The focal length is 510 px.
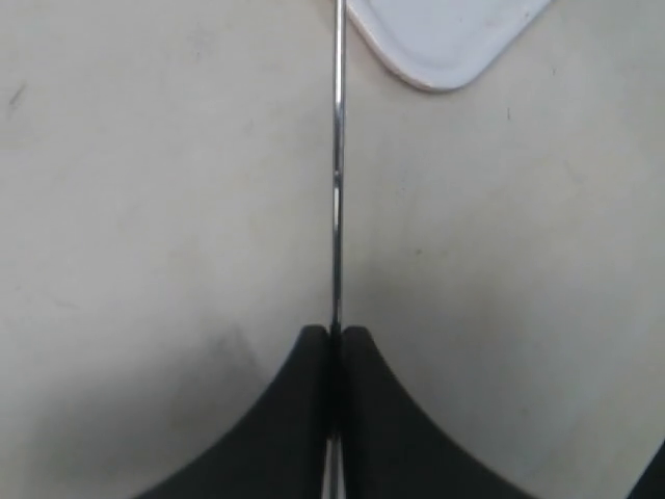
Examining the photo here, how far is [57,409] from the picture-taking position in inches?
4.89

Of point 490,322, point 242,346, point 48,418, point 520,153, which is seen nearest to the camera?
point 48,418

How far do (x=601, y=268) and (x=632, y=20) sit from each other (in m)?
0.140

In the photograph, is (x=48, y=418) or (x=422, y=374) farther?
(x=422, y=374)

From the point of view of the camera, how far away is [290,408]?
0.081 m

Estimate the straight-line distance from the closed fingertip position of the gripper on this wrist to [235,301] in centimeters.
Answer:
4.2

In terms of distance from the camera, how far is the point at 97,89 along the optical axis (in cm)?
13.9

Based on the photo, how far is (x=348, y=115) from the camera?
17.7 centimetres

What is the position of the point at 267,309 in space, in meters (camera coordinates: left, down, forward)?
(0.019, 0.025, 0.153)

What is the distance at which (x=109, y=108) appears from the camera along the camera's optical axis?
0.140 meters

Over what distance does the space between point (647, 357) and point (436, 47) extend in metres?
0.170

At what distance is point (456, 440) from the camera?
178mm

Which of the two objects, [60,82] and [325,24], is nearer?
[60,82]

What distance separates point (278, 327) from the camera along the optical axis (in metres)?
0.153

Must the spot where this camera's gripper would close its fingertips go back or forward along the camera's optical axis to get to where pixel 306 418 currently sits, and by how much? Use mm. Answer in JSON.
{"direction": "back", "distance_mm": 42}

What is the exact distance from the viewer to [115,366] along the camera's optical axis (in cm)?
13.1

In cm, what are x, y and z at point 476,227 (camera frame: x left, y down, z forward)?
(-5.6, 0.0, 19.8)

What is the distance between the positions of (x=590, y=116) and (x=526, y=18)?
6.0 centimetres

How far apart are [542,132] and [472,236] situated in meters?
0.066

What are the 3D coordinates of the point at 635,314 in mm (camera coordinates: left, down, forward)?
(-140, 40, 237)

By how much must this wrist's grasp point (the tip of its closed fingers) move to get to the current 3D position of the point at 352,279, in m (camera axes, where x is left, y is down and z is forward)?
(-0.006, -0.014, 0.049)

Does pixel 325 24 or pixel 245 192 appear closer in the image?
pixel 245 192

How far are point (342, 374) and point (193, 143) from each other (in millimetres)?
85

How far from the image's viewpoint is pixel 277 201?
0.160 m

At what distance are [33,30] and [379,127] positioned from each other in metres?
0.107

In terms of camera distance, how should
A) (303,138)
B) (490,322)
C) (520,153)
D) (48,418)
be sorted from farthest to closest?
(520,153), (490,322), (303,138), (48,418)

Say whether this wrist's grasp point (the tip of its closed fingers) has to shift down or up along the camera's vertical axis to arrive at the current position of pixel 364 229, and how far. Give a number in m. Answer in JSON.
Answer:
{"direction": "up", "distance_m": 0.031}
